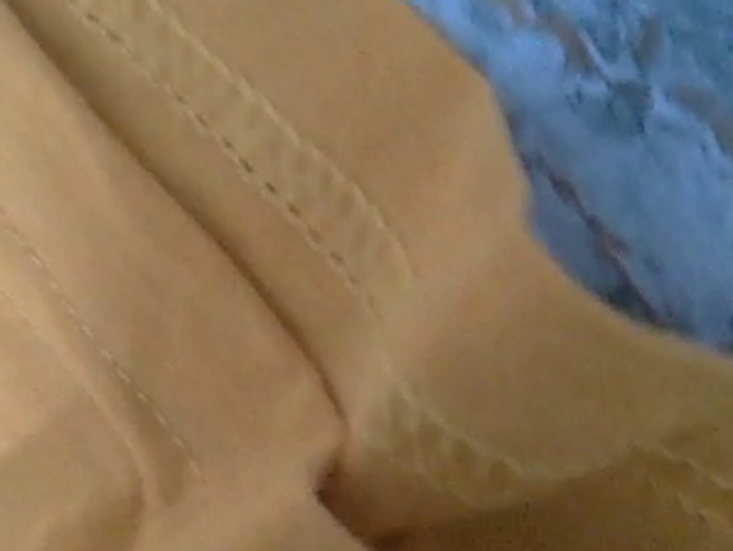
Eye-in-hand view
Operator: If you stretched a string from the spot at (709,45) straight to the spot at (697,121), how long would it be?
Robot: It's about 0.6 cm.
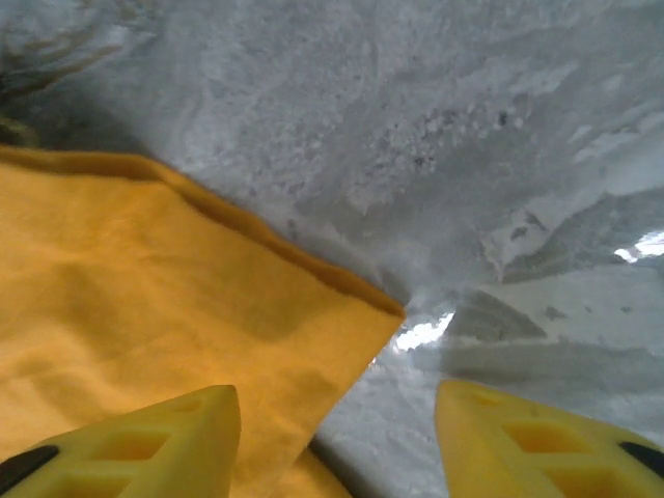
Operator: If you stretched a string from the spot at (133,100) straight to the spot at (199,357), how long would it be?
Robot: It's about 6.9 cm.
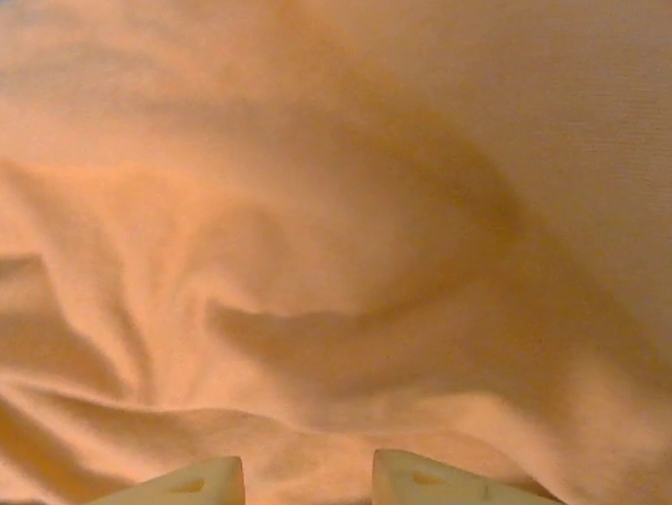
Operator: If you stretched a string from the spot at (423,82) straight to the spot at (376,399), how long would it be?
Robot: It's about 7.4 cm.
